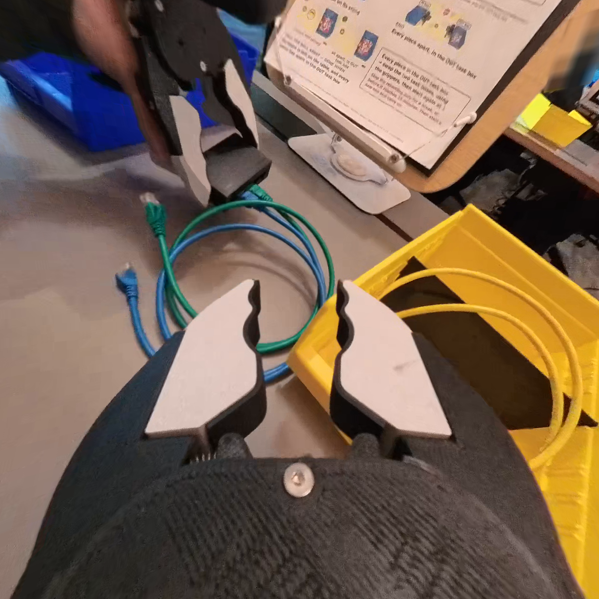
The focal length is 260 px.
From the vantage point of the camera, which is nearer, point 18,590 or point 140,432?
point 18,590

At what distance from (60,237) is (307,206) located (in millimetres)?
295

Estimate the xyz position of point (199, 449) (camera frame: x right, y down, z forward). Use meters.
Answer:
(-0.025, 0.037, 0.063)

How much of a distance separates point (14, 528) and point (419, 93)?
513 millimetres

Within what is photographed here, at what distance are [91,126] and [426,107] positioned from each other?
0.39m

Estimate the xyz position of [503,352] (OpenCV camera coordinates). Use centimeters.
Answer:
(18.5, 4.9, 23.7)

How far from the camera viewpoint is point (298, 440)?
0.694 feet

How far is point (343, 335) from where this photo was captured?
10.3cm

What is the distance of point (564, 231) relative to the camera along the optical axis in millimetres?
1551

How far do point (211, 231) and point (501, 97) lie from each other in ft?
1.16

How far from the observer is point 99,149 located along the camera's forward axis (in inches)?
12.51

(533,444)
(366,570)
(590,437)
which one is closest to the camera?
(366,570)

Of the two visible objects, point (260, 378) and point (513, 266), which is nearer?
point (260, 378)

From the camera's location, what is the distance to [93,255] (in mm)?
245

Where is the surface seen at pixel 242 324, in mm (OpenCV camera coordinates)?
(-21, 9, 95)

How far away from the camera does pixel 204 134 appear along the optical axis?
0.42m

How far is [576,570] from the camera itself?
0.485 feet

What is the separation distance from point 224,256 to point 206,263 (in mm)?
23

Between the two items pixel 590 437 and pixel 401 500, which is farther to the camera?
pixel 590 437

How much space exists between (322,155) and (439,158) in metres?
0.24

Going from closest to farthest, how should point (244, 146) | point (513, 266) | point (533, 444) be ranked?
point (533, 444), point (244, 146), point (513, 266)

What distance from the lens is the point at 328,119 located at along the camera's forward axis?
0.36m

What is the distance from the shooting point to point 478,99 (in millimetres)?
297
